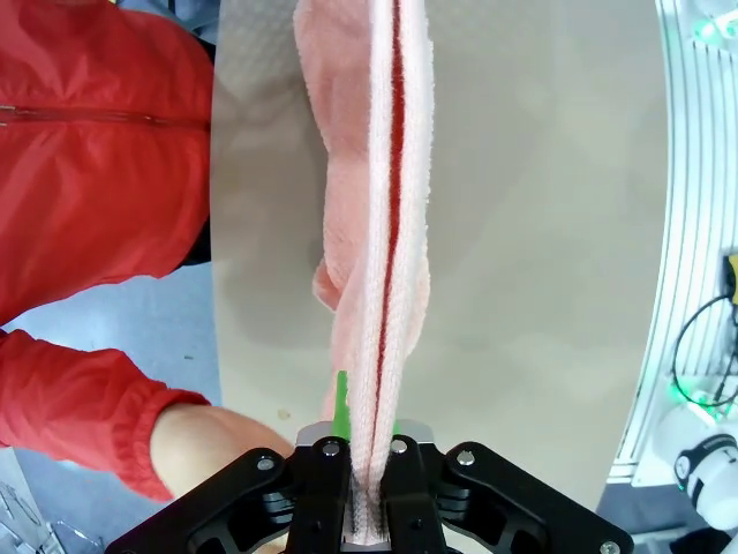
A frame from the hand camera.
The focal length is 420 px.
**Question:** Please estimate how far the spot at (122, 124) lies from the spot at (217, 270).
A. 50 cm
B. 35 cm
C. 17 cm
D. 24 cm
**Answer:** D.

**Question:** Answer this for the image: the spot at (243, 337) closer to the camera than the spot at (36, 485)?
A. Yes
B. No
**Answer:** A.

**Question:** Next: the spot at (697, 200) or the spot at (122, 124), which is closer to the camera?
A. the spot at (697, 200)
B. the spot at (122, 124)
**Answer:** B.

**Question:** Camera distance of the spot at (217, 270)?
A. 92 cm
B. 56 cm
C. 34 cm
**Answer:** B.

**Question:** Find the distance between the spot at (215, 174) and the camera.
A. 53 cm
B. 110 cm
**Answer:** A.

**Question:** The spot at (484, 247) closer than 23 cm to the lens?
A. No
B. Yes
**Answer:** A.

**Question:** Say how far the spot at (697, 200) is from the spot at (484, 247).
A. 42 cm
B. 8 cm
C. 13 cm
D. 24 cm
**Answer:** A.

